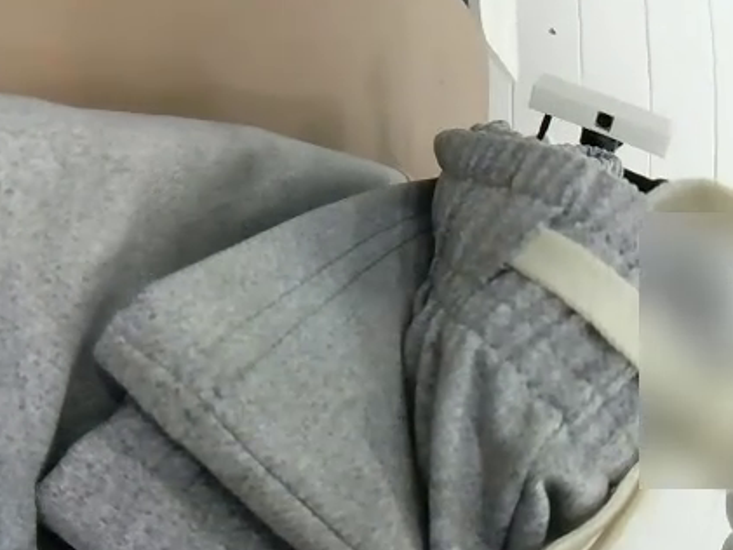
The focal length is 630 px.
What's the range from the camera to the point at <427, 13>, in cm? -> The point at <427, 13> sits about 41 cm away.
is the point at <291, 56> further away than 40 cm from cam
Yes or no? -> No.
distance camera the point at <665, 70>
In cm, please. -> Roughly 145 cm from the viewpoint.
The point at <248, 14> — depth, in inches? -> Looks like 7 in.
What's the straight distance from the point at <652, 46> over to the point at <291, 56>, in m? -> The distance is about 1.54 m.
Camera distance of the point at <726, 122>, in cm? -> Depth: 144 cm.
